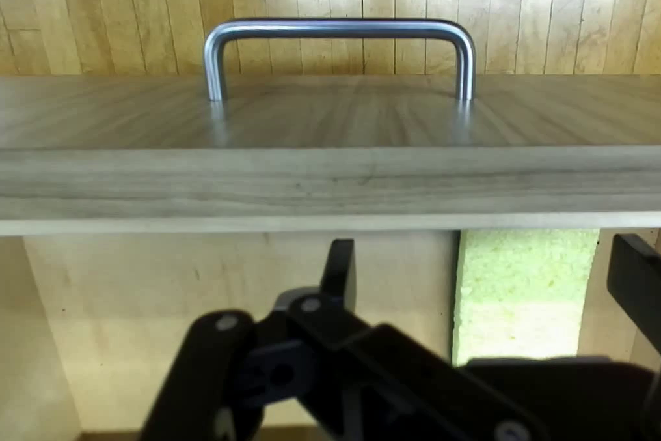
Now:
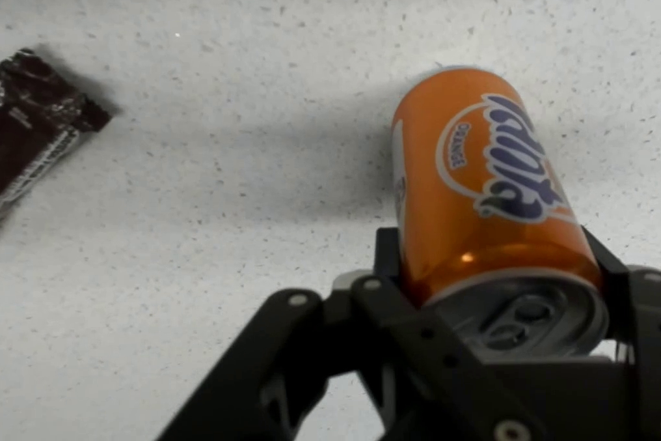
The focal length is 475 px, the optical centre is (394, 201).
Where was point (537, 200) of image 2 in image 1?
out of view
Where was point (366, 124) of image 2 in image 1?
out of view
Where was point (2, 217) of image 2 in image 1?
out of view
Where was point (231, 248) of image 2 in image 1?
out of view
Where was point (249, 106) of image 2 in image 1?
out of view
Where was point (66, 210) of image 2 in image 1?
out of view
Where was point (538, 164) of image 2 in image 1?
out of view
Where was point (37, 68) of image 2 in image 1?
out of view
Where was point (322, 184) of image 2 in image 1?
out of view
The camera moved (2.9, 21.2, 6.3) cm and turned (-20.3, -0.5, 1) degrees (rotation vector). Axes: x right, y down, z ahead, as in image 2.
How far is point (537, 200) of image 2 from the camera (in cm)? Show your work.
Match in image 1: out of view, so can't triangulate
Depth ≈ 13.6 cm
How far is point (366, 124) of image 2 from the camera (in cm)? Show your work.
Match in image 1: out of view, so can't triangulate
Depth ≈ 20.4 cm
